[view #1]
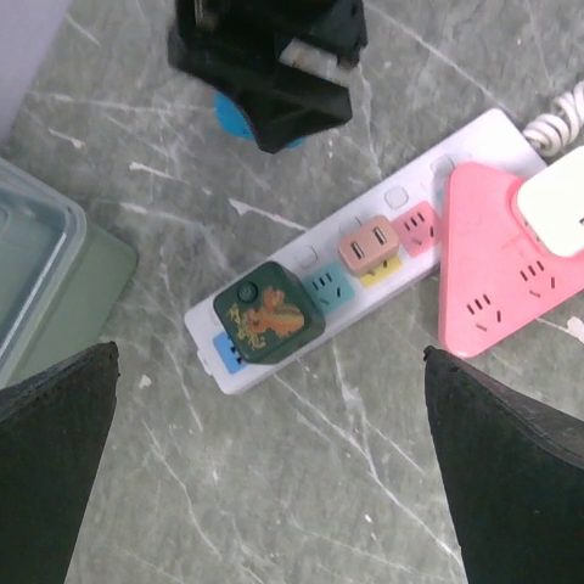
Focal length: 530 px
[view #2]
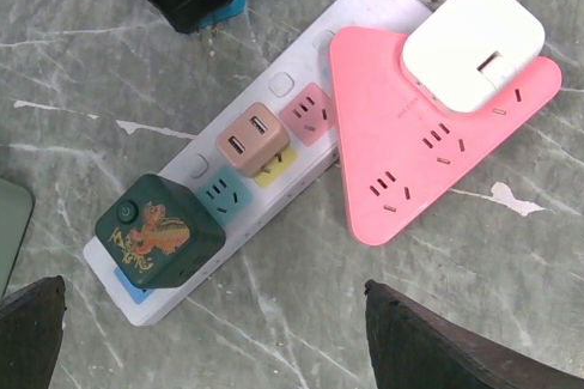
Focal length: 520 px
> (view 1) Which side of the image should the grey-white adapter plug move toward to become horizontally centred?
Left
